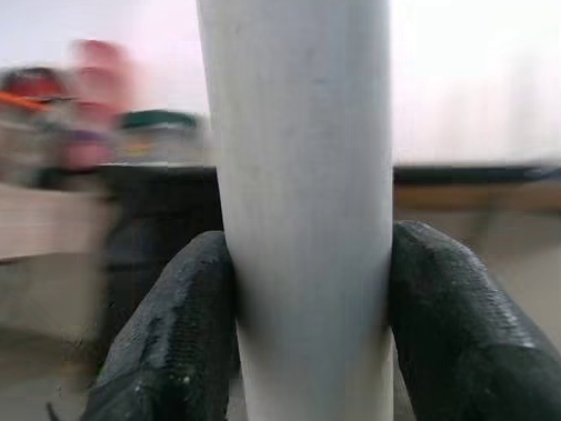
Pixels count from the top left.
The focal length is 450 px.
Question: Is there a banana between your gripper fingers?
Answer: No

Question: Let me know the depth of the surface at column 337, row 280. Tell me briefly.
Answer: Approximately 0.081 metres.

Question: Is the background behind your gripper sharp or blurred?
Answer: Blurred

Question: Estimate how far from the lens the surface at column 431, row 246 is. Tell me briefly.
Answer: About 0.081 metres.

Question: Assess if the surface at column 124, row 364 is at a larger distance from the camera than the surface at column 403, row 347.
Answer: Nope

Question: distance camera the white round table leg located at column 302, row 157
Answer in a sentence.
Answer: It's about 0.075 metres away.

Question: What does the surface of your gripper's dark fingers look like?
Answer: Rough and textured

